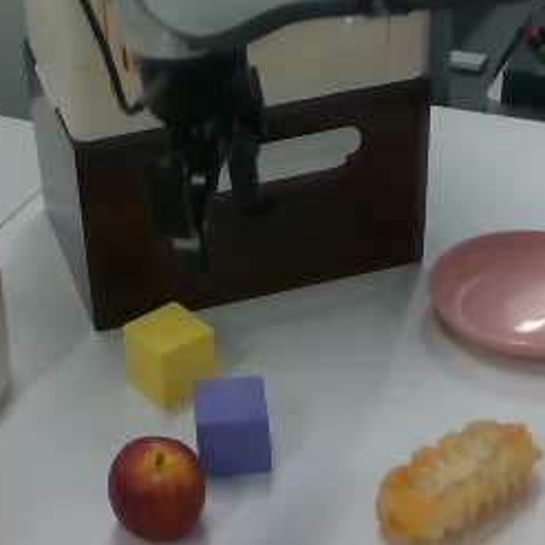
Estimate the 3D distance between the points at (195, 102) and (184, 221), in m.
0.081
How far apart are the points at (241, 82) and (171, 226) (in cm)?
10.8
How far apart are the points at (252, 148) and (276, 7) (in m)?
0.292
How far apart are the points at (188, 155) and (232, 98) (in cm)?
4.9
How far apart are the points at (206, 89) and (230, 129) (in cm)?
6.8
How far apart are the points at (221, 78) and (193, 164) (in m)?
0.066
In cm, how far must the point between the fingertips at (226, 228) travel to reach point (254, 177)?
4.7
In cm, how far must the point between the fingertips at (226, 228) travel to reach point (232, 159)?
5.4
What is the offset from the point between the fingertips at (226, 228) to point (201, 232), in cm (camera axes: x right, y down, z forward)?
-2.1, 0.4, -5.7
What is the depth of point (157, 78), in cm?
89.1
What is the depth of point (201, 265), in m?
0.952
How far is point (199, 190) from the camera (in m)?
0.929
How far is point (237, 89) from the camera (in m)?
0.899
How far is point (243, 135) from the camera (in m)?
0.965
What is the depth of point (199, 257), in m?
0.947
